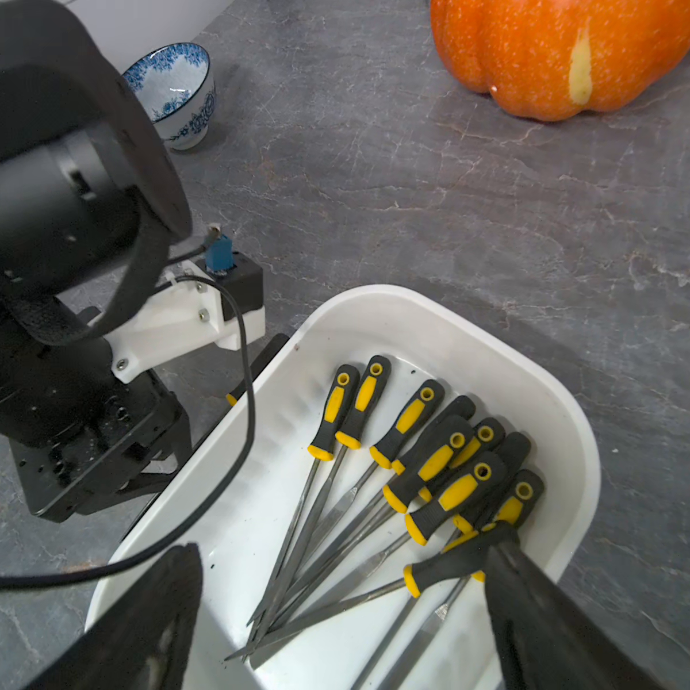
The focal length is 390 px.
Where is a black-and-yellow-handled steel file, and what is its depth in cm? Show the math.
Position in the image: (425, 401)
Endpoints: (376, 462), (439, 382)
Span in the image = √((439 - 376)² + (462 - 382)²) = 102 px
True span ≈ 6.2 cm
Depth = focal length · true span / span in the image = 390 · 6.2 / 102 = 23.7 cm
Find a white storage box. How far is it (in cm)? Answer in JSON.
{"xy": [382, 319], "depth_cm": 24.2}
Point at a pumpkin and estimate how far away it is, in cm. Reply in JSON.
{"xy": [559, 58], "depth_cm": 25.0}
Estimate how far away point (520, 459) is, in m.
0.218
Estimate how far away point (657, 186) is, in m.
0.282
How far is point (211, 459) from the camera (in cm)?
21.3
